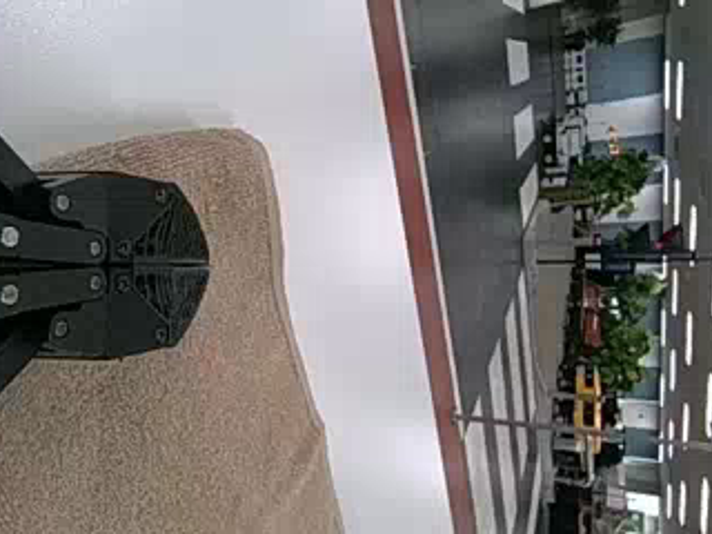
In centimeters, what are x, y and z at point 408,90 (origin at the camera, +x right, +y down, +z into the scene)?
(31.1, -104.9, 283.8)

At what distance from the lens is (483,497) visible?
4.105 meters

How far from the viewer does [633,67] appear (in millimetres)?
11796

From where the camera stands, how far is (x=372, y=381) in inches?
16.45

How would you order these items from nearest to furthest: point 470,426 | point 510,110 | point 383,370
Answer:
point 383,370 < point 470,426 < point 510,110

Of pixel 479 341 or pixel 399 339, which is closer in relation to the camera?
pixel 399 339

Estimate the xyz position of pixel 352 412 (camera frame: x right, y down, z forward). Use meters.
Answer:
(-0.002, 0.117, 0.388)

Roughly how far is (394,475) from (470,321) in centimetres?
369.4

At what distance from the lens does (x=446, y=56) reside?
3546 mm

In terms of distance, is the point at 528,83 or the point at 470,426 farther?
the point at 528,83

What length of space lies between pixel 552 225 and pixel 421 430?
28.809 feet

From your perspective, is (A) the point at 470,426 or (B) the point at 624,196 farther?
(B) the point at 624,196

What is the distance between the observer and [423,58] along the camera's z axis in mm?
3113

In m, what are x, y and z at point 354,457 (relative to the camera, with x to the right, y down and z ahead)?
(-0.001, 0.154, 0.389)

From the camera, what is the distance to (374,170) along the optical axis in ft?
1.411

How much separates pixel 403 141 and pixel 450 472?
229.3cm

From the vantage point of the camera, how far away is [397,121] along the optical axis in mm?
2697

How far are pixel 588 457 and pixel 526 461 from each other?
6.538 feet

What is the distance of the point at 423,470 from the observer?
1.732 feet

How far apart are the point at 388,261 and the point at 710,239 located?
9.146 meters

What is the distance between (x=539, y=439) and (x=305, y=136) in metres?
7.656

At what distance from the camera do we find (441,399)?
329.9 cm

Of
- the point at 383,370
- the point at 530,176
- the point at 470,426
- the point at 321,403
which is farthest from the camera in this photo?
the point at 530,176
